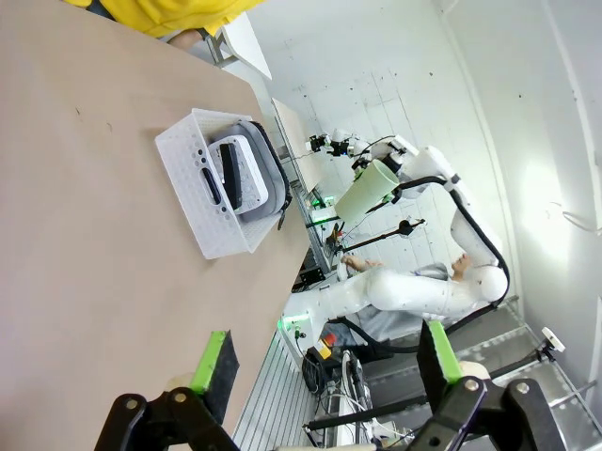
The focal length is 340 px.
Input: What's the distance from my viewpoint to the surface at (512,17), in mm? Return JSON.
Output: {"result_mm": 1741}
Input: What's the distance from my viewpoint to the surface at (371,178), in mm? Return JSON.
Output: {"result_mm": 783}
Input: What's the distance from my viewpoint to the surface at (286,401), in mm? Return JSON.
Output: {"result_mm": 881}
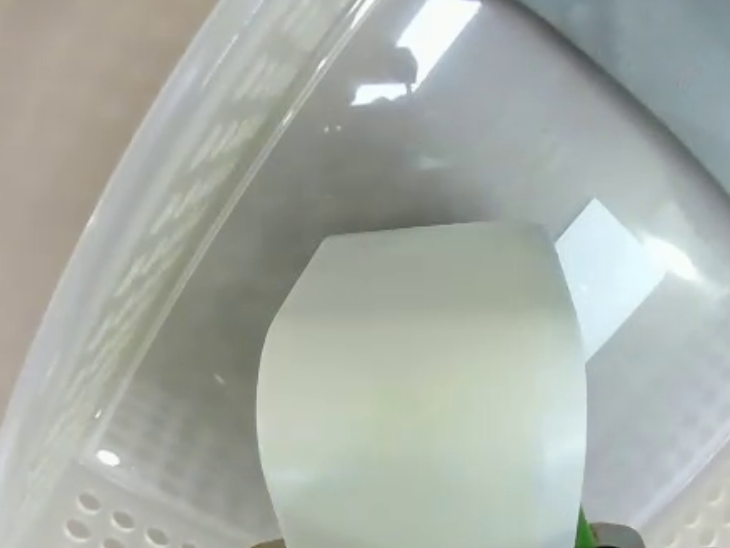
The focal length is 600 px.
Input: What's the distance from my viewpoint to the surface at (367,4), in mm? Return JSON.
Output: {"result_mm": 138}
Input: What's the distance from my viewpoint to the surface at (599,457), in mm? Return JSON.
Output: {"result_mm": 190}
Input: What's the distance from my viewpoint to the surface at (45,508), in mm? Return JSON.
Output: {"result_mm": 133}
